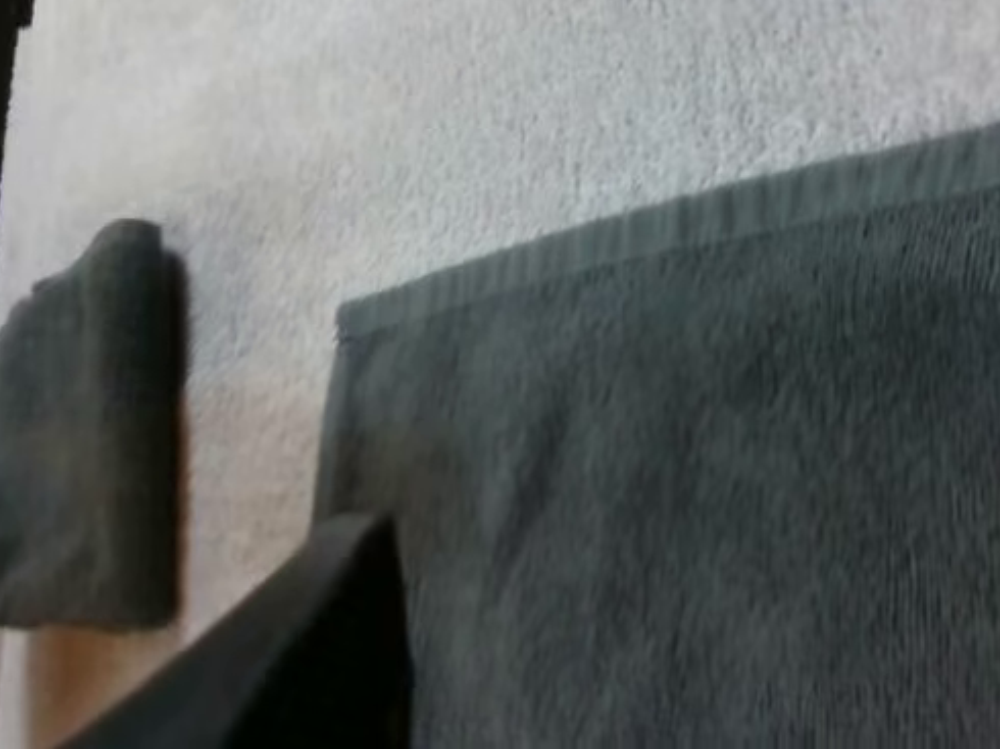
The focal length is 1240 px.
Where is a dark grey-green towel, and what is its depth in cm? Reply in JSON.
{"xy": [78, 441], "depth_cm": 46.5}
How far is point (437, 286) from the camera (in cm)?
37.1
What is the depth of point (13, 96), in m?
0.67
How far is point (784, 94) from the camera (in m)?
0.28
